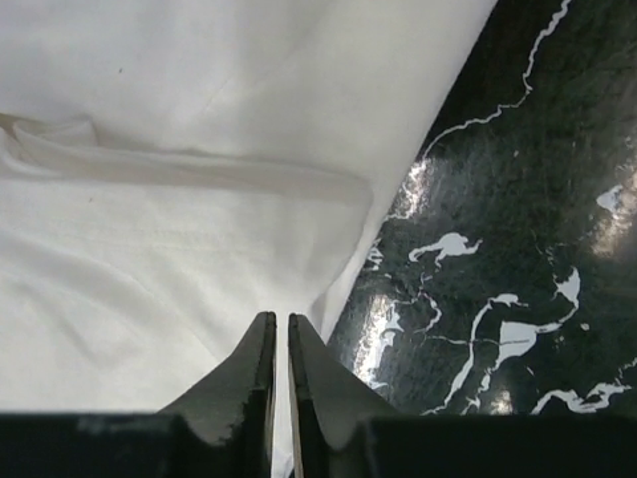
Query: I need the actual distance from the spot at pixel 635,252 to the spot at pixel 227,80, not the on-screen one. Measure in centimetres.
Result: 13.3cm
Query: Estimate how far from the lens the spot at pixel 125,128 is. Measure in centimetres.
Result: 15.7cm
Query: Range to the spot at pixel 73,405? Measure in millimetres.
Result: 250mm
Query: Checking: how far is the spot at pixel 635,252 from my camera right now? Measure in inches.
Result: 6.5in
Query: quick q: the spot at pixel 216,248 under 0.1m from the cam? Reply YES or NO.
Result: NO
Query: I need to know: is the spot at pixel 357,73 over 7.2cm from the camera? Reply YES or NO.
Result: YES
